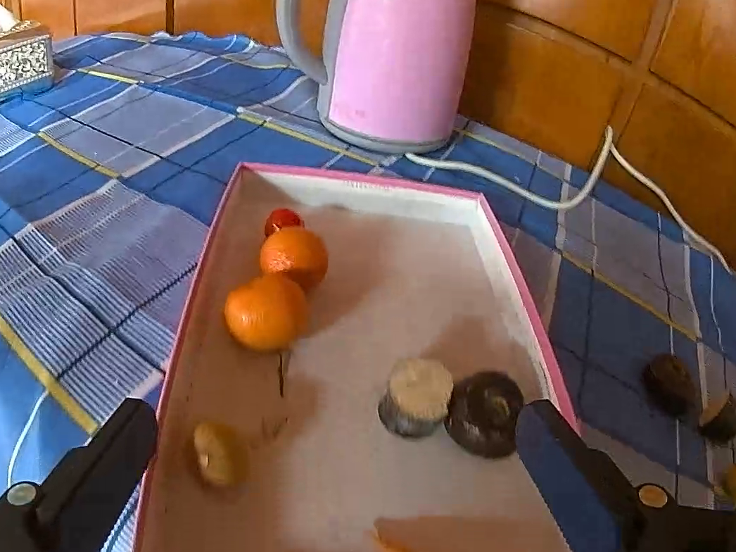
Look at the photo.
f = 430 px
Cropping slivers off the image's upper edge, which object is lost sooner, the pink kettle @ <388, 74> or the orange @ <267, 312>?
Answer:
the pink kettle
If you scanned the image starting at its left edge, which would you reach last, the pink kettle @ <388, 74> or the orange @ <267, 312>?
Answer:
the pink kettle
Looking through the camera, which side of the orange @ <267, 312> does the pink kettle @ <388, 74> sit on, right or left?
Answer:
right
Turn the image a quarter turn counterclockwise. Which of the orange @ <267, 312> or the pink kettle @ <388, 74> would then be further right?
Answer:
the orange
